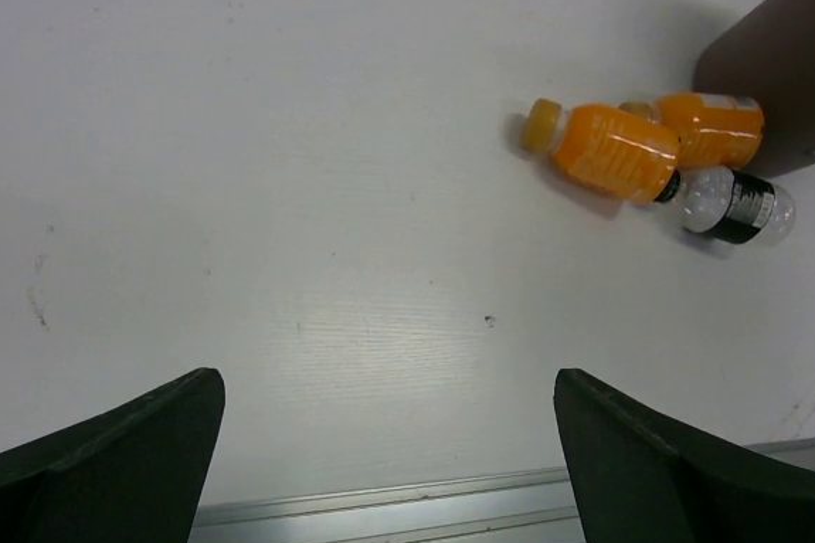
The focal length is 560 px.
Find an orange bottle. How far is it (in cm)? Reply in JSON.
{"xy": [614, 152], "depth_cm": 42.1}
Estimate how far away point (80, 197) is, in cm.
33.2
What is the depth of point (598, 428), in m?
0.115
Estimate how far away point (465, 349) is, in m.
0.409
